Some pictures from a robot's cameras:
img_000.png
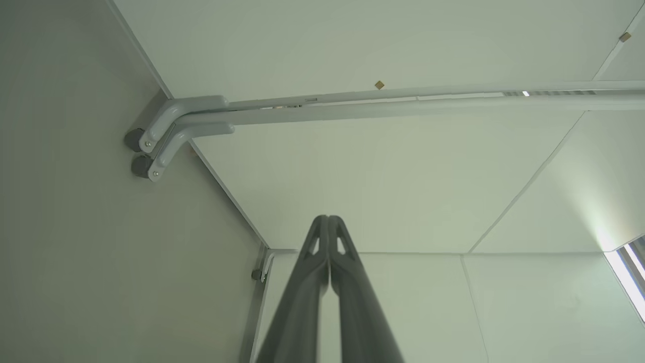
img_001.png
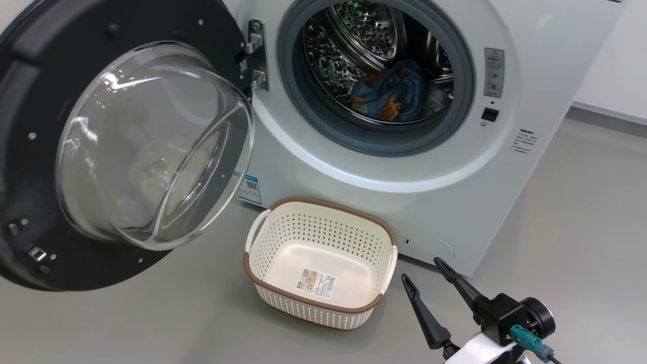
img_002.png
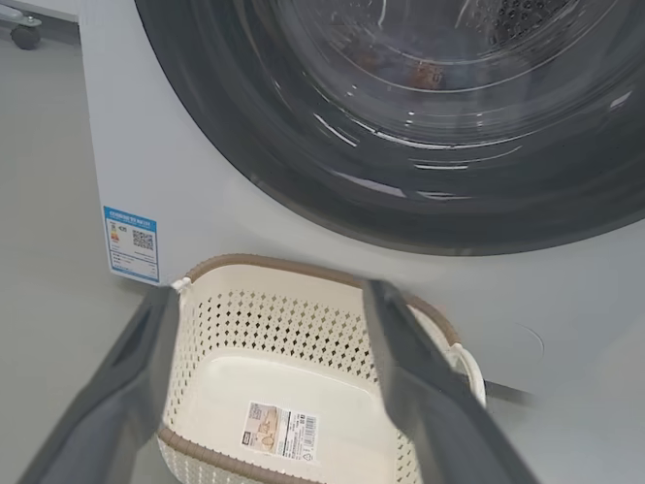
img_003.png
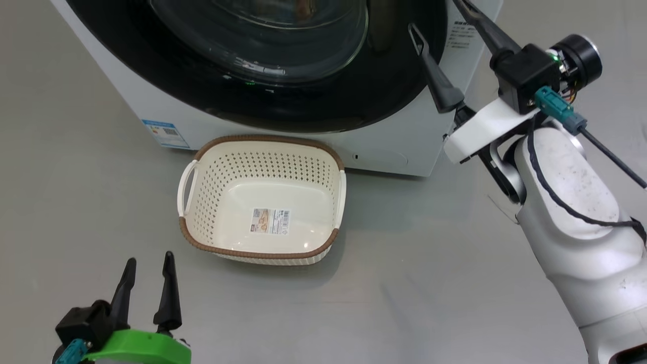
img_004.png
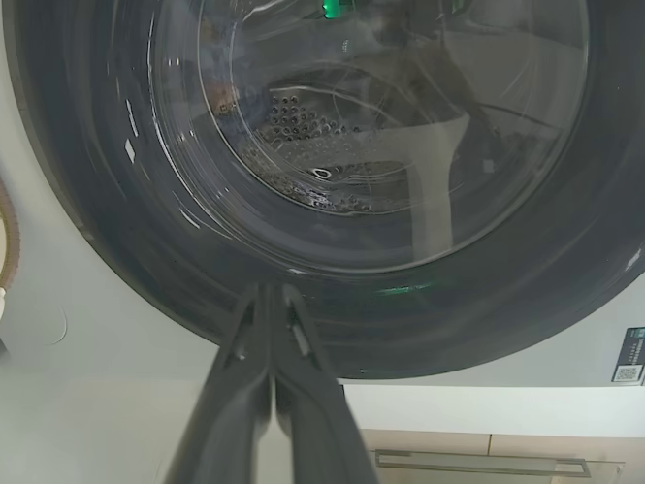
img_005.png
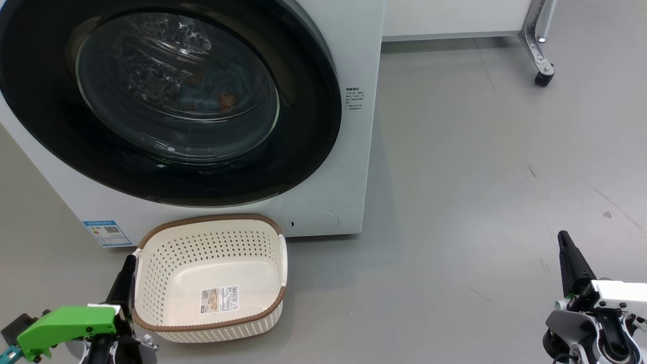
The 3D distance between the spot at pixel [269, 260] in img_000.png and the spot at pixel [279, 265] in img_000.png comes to 53 mm.
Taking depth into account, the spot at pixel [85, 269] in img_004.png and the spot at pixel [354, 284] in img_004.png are 258 mm apart.
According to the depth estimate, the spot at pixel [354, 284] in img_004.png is 396 mm from the camera.
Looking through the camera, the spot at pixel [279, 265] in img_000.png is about 931 mm away.
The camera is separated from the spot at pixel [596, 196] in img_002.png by 390 mm.
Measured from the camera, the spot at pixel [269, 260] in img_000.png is 955 mm away.
